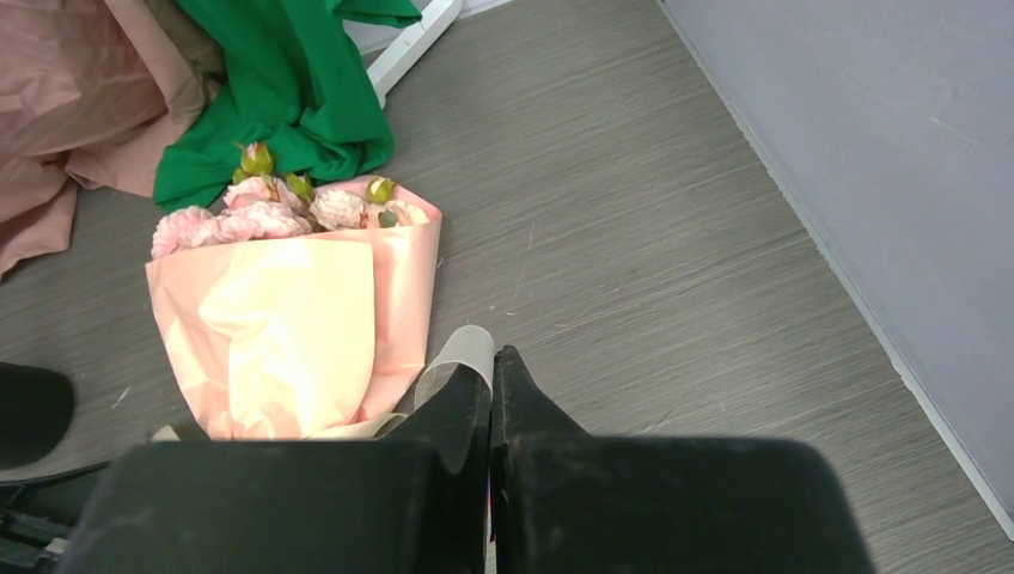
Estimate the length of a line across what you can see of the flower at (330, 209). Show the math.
Actual size ≈ 4.9 cm
Edges: (310, 209), (365, 209)
Size in the image = 365 - 310 = 55 px
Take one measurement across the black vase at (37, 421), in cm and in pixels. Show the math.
Actual size ≈ 8.5 cm
Edges: (37, 368), (37, 459)
Size in the image = 459 - 368 = 91 px
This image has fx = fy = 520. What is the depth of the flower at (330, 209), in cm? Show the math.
Depth = focal length * actual size / size in the image = 520 * 4.9 / 55 = 46.3 cm
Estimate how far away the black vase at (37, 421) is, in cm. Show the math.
Depth = focal length * actual size / size in the image = 520 * 8.5 / 91 = 48.6 cm
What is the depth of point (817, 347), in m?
0.429
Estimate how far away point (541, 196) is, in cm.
51.8
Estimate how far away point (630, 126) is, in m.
0.533
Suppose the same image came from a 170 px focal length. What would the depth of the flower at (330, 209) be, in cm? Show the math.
Depth = focal length * actual size / size in the image = 170 * 4.9 / 55 = 15.1 cm
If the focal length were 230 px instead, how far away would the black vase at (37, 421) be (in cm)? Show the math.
Depth = focal length * actual size / size in the image = 230 * 8.5 / 91 = 21.5 cm
